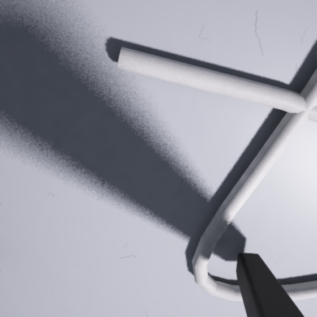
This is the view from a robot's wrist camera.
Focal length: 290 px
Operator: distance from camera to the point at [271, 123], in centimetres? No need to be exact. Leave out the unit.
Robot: 8
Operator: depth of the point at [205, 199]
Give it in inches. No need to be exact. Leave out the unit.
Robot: 3
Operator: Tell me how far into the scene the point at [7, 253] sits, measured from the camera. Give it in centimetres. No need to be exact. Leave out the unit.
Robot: 10
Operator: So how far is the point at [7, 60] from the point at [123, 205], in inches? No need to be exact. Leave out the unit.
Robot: 2
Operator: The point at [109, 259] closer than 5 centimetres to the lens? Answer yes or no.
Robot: No.
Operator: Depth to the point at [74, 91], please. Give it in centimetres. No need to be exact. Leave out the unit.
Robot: 7
